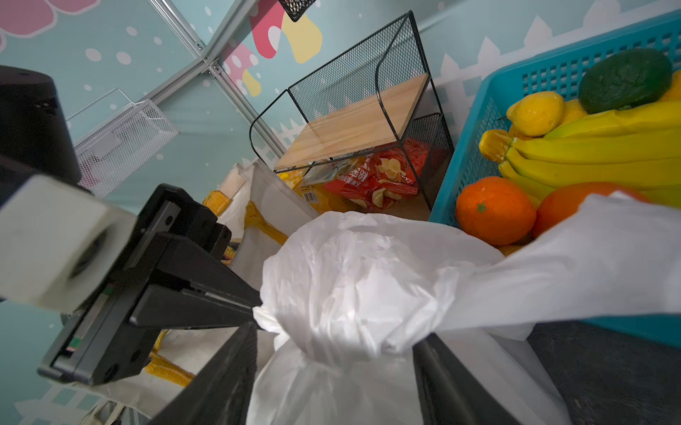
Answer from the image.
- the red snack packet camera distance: 387 mm.
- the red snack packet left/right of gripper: Right.
